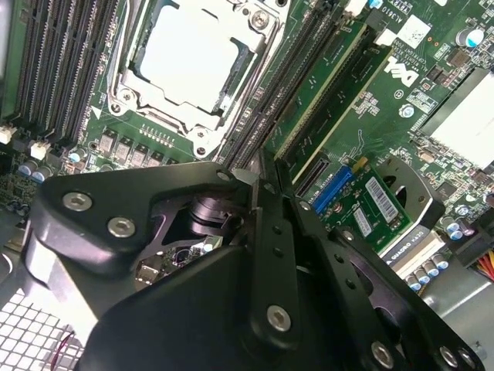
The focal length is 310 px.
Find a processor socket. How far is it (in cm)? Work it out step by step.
Position in the image: (188, 59)
Edges: (137, 26), (255, 87)
Apparent span = sqrt((255 - 137)^2 + (87 - 26)^2) = 133 px
Physical span ≈ 6.7 cm
Depth = focal length * physical span / apparent span = 310 * 6.7 / 133 = 15.6 cm
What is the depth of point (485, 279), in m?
0.209
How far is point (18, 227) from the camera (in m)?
0.201
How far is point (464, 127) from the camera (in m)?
0.169
